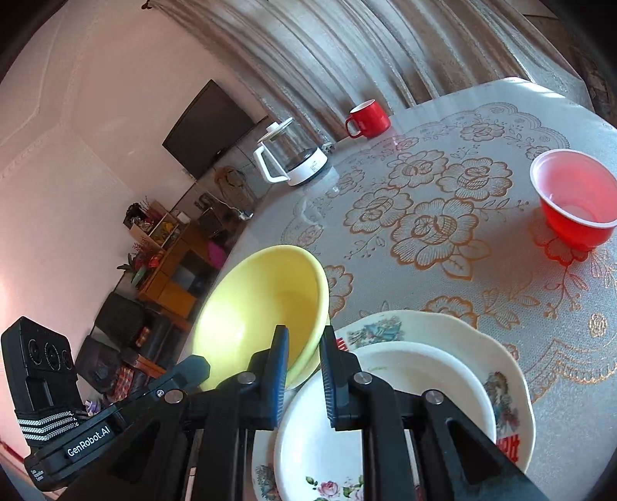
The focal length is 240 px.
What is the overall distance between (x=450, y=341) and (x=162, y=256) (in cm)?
306.8

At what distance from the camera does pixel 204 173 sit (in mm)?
2211

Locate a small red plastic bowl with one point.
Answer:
(575, 200)

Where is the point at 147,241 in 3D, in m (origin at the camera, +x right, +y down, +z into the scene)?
(-2.002, -0.355, 2.573)

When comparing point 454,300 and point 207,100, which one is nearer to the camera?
point 454,300

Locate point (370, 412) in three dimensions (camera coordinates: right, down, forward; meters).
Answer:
(0.021, 0.045, 0.062)

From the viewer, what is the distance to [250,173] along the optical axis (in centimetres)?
215.0

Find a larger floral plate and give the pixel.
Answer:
(501,389)

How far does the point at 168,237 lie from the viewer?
280.3 centimetres

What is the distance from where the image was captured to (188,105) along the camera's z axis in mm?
1623

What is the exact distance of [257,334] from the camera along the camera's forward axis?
0.19 meters

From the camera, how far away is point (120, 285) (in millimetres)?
2302

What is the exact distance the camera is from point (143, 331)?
7.065ft

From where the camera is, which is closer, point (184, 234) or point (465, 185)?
point (465, 185)

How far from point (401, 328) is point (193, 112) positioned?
93.80 inches

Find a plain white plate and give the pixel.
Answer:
(406,387)

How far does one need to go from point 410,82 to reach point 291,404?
1.85 metres

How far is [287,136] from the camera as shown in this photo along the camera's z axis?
540mm

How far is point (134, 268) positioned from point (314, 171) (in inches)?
109.02

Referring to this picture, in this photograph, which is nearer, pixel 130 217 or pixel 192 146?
pixel 192 146
